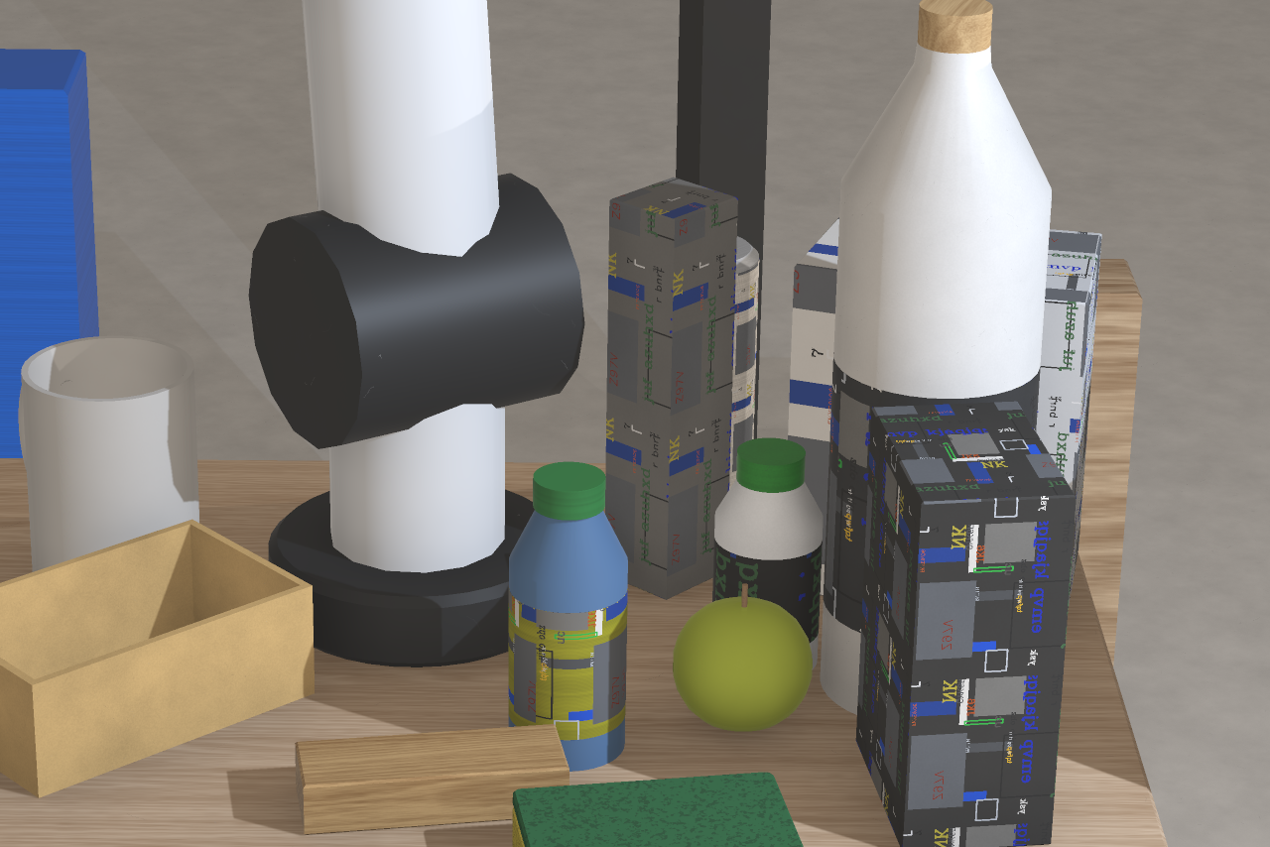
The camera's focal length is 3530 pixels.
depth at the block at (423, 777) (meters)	1.43
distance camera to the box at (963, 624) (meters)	1.39
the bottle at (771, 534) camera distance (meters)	1.53
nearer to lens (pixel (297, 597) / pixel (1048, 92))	pixel (297, 597)
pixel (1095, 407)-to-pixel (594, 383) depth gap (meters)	0.84
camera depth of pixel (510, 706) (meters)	1.49
